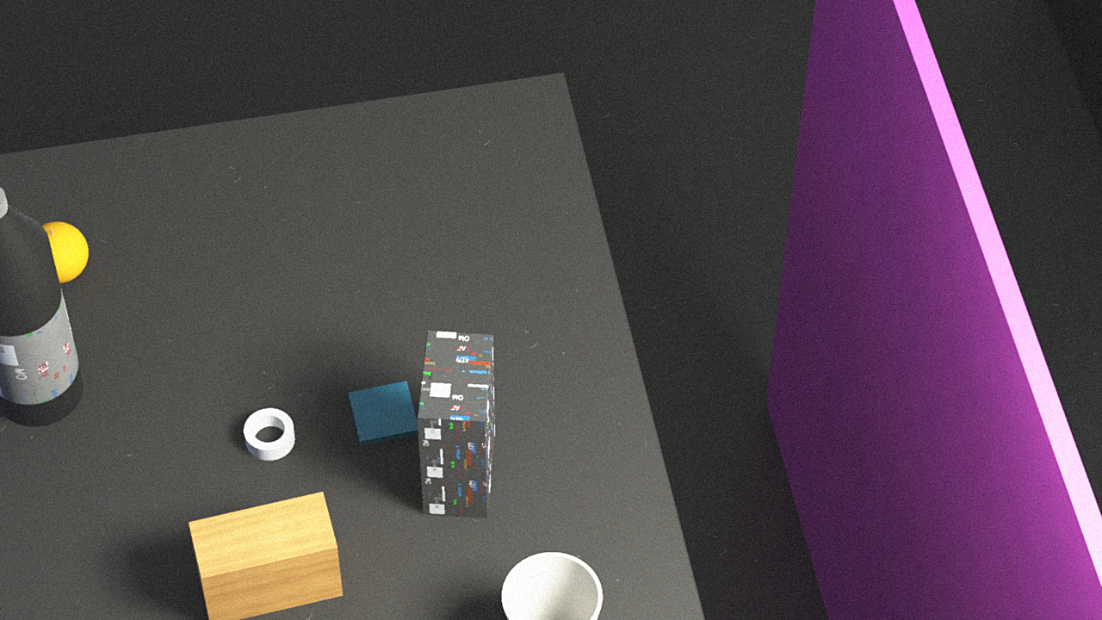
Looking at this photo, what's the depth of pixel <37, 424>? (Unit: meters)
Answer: 2.70
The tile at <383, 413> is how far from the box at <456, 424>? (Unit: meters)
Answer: 0.21
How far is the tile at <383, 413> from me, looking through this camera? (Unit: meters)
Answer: 2.70
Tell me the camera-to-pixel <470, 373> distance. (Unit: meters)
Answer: 2.54
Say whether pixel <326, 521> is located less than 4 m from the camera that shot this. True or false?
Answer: True
